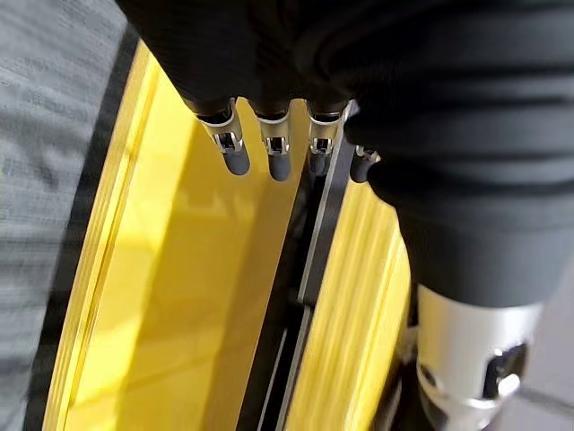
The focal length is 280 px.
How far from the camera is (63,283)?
476 mm

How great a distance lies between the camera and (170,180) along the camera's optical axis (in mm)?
422

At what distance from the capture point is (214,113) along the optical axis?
0.382 feet

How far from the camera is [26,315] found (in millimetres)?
441

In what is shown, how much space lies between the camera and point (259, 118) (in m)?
0.140

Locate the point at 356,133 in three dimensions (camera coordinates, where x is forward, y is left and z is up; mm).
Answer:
(63, -14, 22)

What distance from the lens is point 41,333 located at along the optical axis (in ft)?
1.518

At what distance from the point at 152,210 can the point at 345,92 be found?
16.00 inches

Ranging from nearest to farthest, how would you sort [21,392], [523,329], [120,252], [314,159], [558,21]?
[558,21] → [523,329] → [314,159] → [120,252] → [21,392]

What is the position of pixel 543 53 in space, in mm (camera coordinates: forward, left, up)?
(39, -36, 25)

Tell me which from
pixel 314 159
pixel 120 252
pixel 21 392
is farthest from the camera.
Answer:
pixel 21 392

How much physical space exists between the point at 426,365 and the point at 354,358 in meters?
0.112

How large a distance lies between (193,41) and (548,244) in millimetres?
88

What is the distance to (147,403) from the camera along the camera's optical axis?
464mm

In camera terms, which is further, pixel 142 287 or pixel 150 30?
pixel 142 287

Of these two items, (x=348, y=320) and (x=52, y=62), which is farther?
(x=52, y=62)

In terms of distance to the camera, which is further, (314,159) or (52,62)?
(52,62)

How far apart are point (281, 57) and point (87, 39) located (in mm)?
562

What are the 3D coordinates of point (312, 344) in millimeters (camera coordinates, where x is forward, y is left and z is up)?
(189, -13, -76)

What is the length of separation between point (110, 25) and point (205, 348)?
0.604 meters

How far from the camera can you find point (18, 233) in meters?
0.415

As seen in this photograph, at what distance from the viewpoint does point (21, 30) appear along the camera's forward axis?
1.242ft

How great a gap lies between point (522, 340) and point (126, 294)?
0.446m
